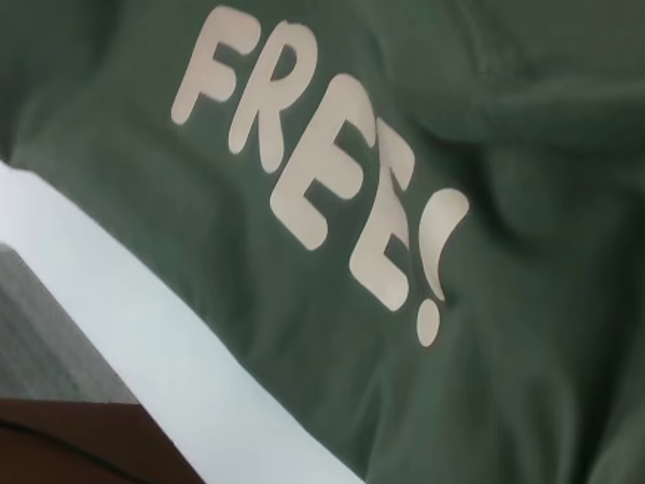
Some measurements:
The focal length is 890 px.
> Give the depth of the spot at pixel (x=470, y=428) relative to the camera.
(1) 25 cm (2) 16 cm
1
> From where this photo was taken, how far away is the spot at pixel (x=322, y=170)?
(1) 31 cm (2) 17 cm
1
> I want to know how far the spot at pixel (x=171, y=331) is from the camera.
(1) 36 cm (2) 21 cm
1
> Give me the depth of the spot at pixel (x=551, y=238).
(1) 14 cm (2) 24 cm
2
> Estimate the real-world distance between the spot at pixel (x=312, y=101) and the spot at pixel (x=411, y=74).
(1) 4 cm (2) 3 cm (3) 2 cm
1
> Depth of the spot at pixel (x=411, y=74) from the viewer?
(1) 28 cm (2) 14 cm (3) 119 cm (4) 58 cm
1
